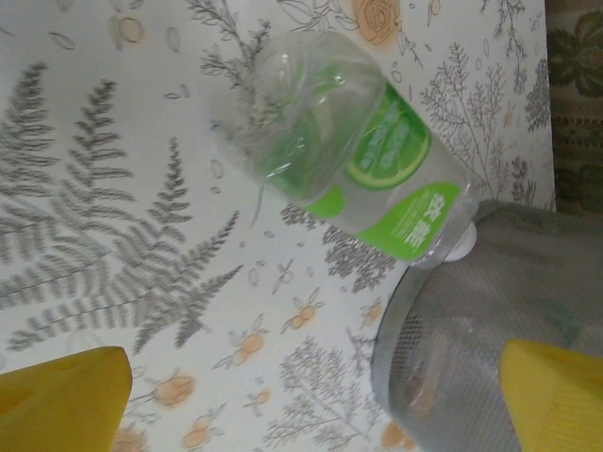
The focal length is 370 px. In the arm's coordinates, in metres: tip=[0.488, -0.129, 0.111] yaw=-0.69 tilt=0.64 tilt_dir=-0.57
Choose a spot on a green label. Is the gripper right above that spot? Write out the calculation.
Green label: at (394, 143)
Spot straight below the gripper: (187, 244)
Gap right in the image: about 0.062 m
Gap up in the image: about 0.045 m
Image right, in the arm's axes = (cos(yaw), sin(yaw)) = (cos(-0.69), sin(-0.69)) = (0.771, -0.637)
Image up, in the arm's axes = (-sin(yaw), cos(yaw)) = (0.637, 0.771)
Move = gap right * image right + gap up * image up = 0.062 * (0.771, -0.637) + 0.045 * (0.637, 0.771) = (0.076, -0.005) m
Goal = tip + move = (0.488, -0.129) + (0.076, -0.005) = (0.564, -0.134) m
Distance to move = sqrt(0.076^2 + (-0.005)^2) = 0.076 m
Lined up (within 0.02 m)? 0.076 >= 0.02, so no
